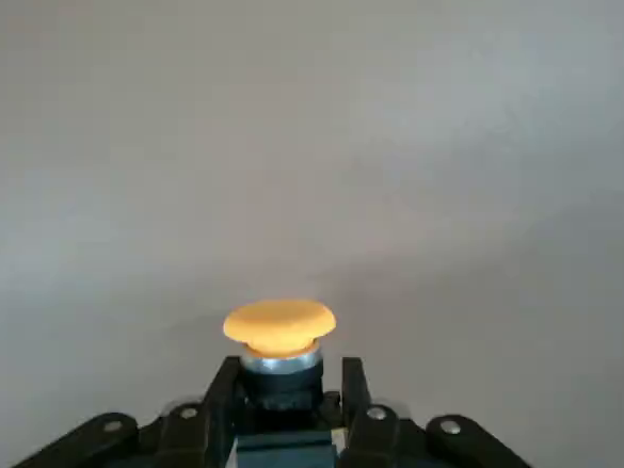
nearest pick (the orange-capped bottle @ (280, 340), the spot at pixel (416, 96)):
orange-capped bottle @ (280, 340)
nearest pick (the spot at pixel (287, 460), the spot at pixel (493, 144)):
spot at pixel (287, 460)
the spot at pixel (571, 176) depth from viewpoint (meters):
0.213
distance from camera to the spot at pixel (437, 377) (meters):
0.216
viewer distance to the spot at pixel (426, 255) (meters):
0.212
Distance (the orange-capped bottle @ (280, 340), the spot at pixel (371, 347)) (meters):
0.101
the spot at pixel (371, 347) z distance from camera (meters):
0.214
